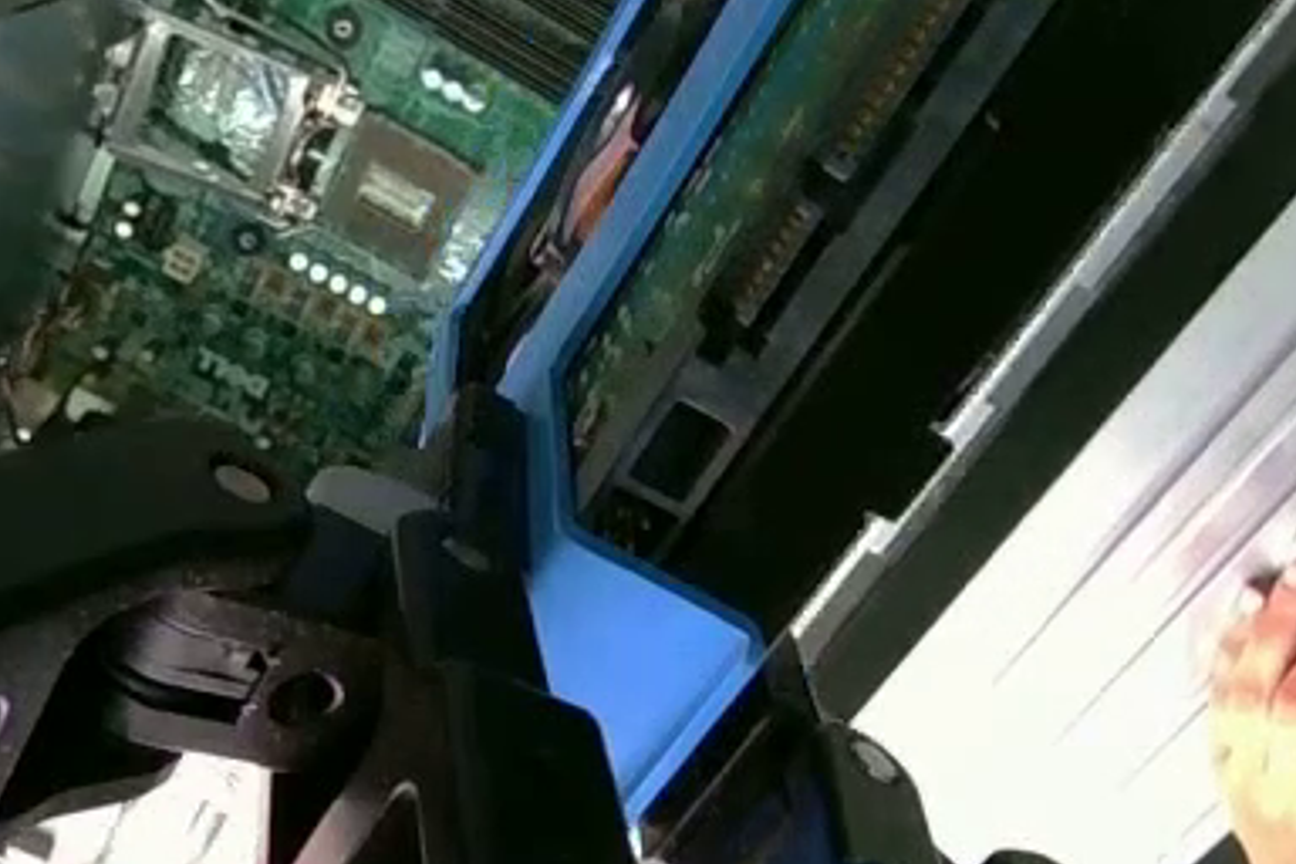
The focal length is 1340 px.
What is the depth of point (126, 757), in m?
0.104
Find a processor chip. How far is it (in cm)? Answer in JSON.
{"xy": [396, 197], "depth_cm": 43.7}
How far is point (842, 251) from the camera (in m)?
0.121
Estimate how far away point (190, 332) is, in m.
0.466
